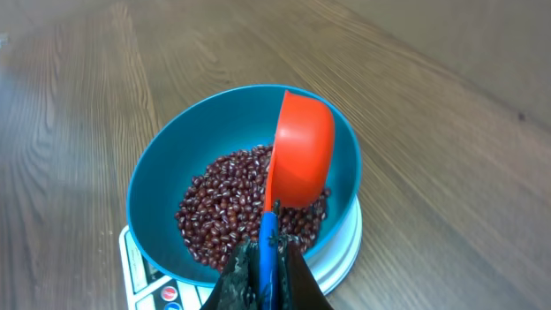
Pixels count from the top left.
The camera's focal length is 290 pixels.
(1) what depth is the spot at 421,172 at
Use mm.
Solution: about 288 mm
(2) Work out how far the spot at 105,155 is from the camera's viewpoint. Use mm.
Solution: about 389 mm
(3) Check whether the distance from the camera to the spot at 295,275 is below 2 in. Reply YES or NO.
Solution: NO
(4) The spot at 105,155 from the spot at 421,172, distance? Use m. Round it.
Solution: about 0.39 m
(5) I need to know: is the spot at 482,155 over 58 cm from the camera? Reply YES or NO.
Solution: NO
